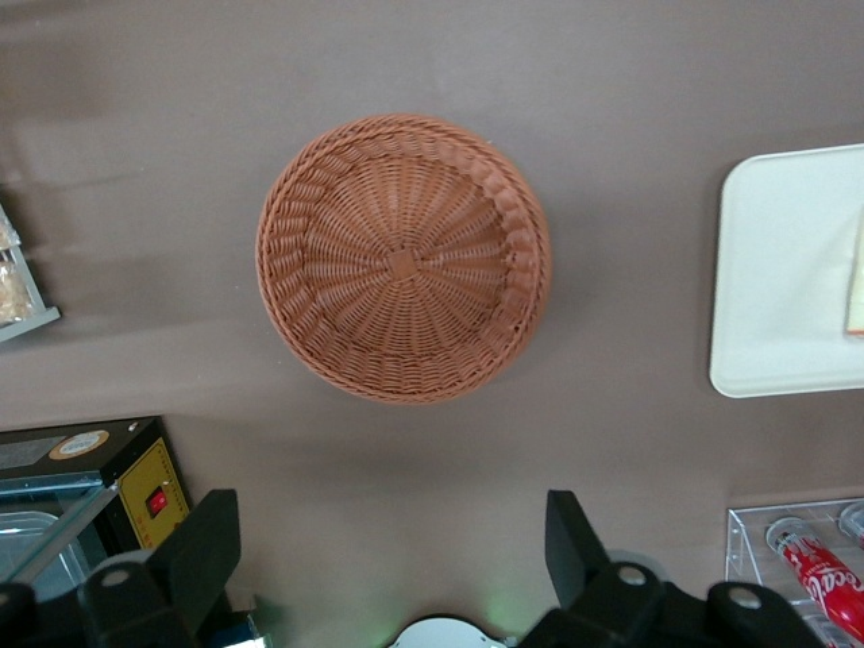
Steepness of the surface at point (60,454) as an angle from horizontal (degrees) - 90°
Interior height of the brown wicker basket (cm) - 4.7 centimeters
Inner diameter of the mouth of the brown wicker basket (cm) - 27.4 centimeters
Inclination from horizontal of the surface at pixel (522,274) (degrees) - 57°
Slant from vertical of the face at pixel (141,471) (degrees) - 1°
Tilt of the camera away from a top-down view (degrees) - 19°
